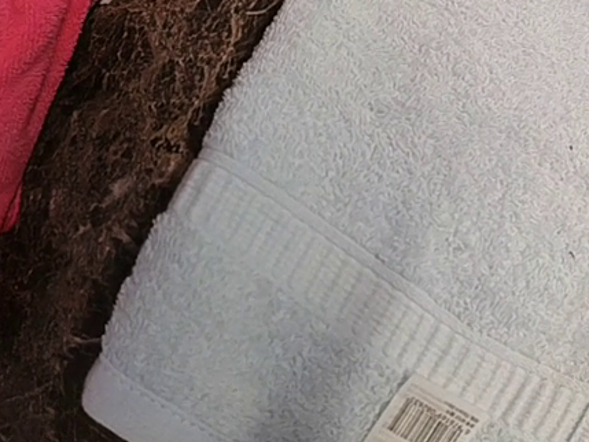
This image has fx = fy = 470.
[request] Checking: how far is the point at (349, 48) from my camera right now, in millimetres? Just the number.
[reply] 147
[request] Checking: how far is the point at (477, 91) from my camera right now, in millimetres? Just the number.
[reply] 145
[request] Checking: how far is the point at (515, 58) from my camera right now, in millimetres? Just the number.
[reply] 144
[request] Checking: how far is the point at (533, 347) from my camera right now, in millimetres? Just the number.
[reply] 136
